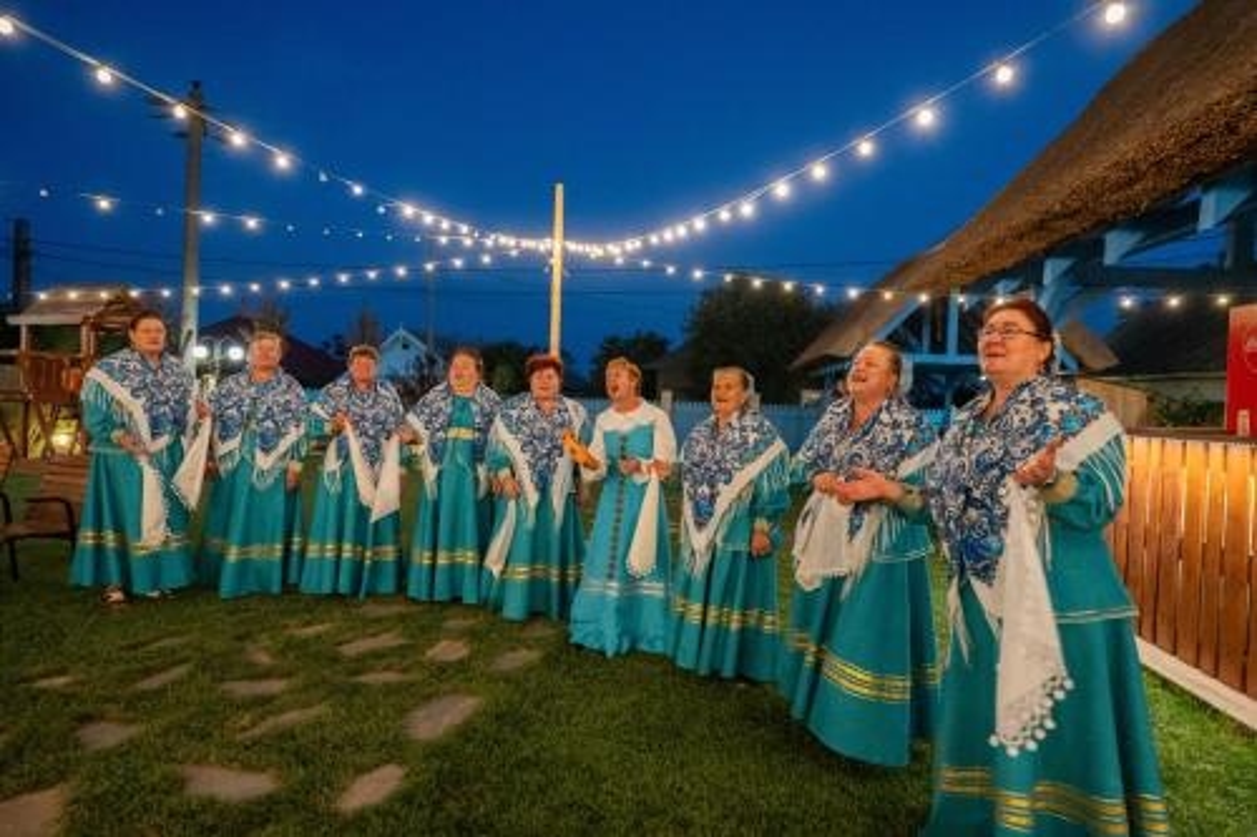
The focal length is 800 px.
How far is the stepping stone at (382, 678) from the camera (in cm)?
446.3
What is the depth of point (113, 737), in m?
3.613
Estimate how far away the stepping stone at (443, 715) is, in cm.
394.7
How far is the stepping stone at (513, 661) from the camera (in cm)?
480.9
